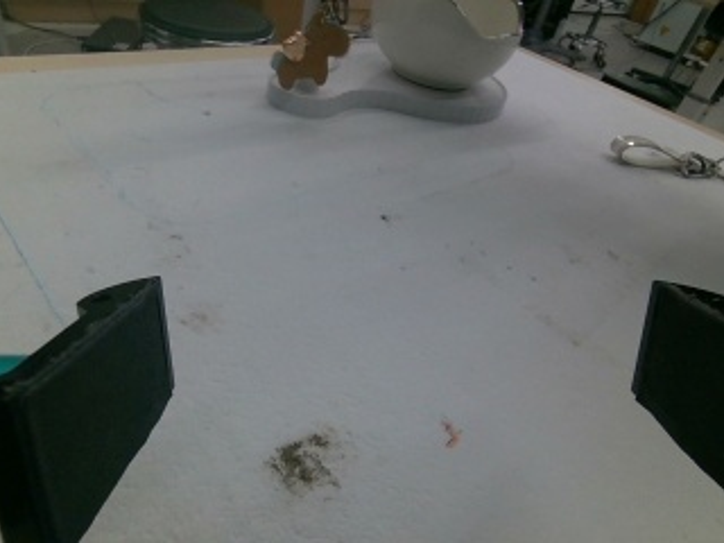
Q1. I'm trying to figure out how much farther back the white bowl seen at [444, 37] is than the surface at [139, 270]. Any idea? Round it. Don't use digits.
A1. Eighteen centimetres.

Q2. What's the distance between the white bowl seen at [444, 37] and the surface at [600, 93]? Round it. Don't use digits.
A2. Thirty-one centimetres.

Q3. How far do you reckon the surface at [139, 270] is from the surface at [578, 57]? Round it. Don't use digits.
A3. Three hundred ninety-three centimetres.

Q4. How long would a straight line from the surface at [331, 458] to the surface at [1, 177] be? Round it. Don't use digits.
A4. Twenty-two centimetres.

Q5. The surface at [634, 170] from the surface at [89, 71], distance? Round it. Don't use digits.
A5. Forty-five centimetres.

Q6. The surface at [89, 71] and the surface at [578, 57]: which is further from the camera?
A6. The surface at [578, 57].

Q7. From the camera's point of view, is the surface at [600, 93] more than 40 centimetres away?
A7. Yes.

